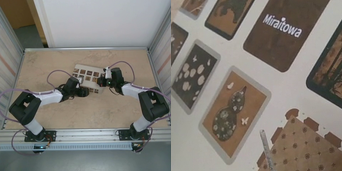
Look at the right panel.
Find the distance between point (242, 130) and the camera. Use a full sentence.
Looking through the camera, point (242, 130) is about 132 millimetres away.

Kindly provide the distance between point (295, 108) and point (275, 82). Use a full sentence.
Point (275, 82) lies at a distance from point (295, 108) of about 19 millimetres.

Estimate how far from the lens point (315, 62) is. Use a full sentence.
The distance from the camera to point (315, 62) comes out to 115 millimetres.

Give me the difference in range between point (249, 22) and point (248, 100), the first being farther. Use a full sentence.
Along the optical axis, point (249, 22) is offset behind point (248, 100) by 21 millimetres.

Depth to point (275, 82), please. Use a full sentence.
In this image, the depth of point (275, 82) is roughly 128 millimetres.

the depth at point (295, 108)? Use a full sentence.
The range from the camera to point (295, 108) is 114 millimetres.

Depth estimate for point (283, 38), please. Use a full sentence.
Measured from the camera, point (283, 38) is 134 millimetres away.

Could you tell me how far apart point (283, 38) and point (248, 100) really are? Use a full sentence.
Point (248, 100) lies at a distance from point (283, 38) of about 33 millimetres.

